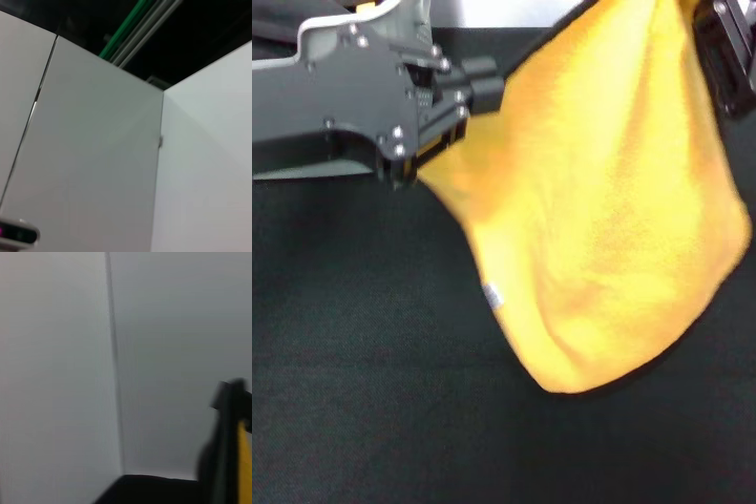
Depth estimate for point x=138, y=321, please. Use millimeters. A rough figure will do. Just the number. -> 816
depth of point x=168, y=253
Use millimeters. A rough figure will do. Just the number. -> 773
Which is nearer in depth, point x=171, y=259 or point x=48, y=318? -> point x=48, y=318
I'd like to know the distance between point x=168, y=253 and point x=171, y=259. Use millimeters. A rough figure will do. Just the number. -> 14
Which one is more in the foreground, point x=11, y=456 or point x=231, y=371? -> point x=11, y=456
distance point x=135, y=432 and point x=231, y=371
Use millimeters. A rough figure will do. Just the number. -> 241
